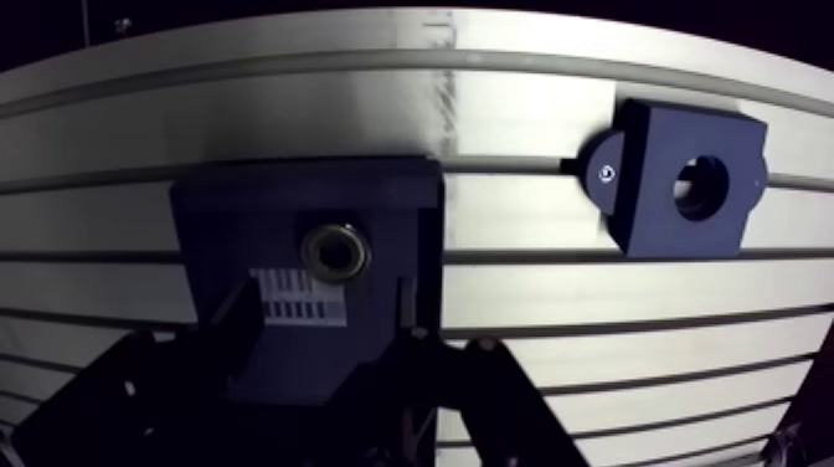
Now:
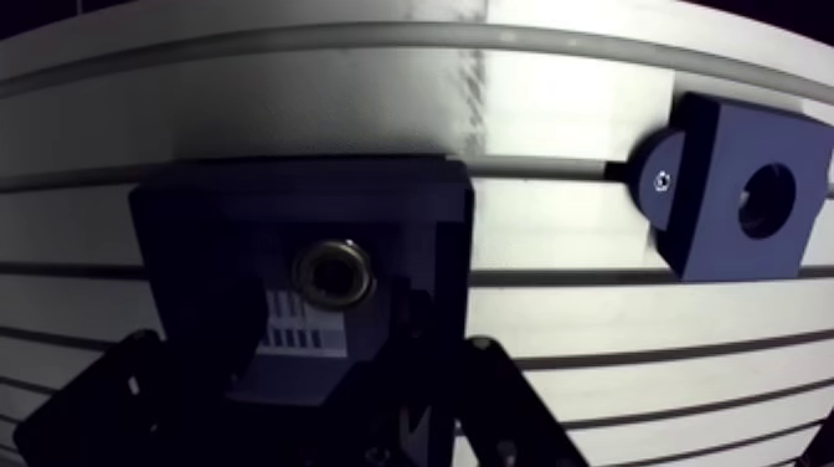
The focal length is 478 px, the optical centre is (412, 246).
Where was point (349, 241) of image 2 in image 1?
[348, 225]
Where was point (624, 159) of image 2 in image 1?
[575, 156]
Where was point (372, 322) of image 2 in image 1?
[367, 295]
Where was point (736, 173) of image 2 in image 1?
[669, 165]
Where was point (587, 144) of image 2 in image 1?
[543, 144]
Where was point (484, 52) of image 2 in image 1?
[454, 72]
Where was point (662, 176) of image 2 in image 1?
[607, 170]
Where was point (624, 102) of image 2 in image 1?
[572, 109]
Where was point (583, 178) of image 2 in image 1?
[542, 172]
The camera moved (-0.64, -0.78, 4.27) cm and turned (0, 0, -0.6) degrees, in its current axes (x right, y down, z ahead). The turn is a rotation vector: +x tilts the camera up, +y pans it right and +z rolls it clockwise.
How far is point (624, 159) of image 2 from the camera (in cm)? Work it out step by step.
Match in image 1: (575, 156)
Lens distortion: too large to triangulate
Depth: about 17.7 cm
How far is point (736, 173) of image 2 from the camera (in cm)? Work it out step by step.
Match in image 1: (669, 165)
Lens distortion: too large to triangulate
Depth: about 15.2 cm
